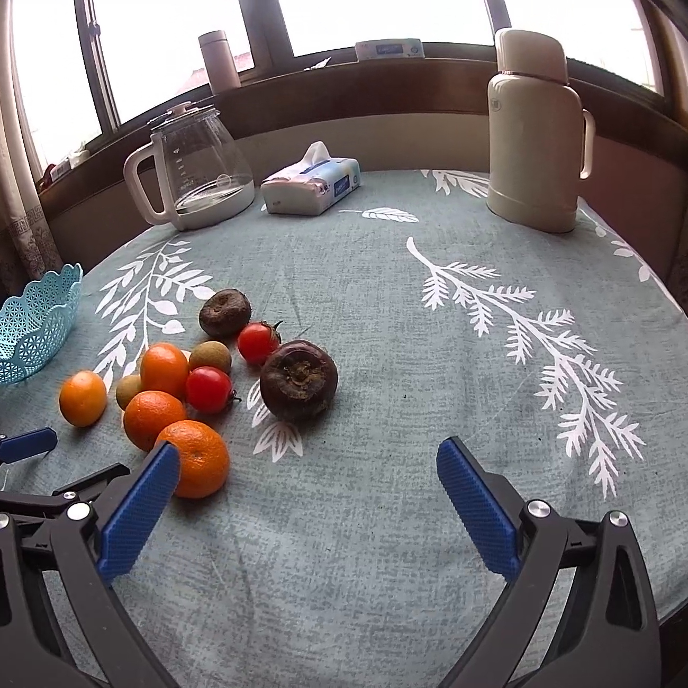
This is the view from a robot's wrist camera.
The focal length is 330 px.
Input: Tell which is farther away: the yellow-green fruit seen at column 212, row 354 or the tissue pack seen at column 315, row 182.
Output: the tissue pack
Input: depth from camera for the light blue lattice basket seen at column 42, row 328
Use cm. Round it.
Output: 23 centimeters
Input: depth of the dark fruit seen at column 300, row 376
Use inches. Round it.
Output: 7 inches
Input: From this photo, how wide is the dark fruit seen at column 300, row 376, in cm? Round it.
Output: 4 centimeters
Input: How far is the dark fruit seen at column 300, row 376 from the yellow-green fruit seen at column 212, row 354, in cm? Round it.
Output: 7 centimeters
